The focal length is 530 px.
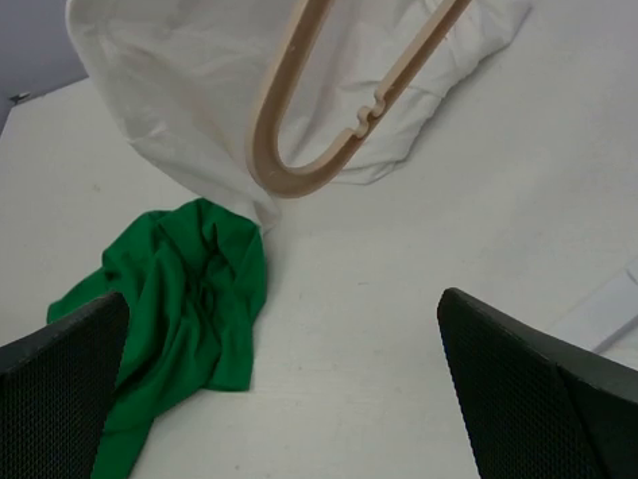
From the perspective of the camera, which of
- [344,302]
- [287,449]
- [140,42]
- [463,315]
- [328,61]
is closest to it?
[463,315]

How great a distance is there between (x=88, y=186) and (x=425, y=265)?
0.507 meters

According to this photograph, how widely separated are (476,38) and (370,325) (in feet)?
0.946

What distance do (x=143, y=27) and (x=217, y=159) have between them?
13.2cm

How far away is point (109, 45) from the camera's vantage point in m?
0.394

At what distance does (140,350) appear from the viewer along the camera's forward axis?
1.574 ft

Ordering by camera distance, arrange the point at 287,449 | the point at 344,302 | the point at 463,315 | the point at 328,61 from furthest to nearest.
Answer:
the point at 328,61
the point at 344,302
the point at 287,449
the point at 463,315

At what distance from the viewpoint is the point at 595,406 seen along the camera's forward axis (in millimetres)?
79

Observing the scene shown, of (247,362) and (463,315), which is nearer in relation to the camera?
(463,315)

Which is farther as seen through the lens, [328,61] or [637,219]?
[328,61]

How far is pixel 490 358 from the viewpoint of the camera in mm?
117

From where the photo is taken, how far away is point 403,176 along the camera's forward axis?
51.7 centimetres

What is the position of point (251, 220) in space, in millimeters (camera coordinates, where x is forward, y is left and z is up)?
(521, 67, 19)

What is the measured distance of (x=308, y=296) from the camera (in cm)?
50.7

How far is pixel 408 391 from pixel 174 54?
0.333m

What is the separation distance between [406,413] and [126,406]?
25.9 centimetres

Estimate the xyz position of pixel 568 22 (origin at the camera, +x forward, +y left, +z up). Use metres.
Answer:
(0.509, -0.238, 0.207)

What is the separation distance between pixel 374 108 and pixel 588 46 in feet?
1.031

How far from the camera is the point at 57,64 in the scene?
897 millimetres

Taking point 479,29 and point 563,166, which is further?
point 479,29

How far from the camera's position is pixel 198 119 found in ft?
1.531

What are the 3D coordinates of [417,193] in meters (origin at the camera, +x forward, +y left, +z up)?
(0.503, -0.092, 0.043)

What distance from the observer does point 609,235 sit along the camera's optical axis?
16.35 inches
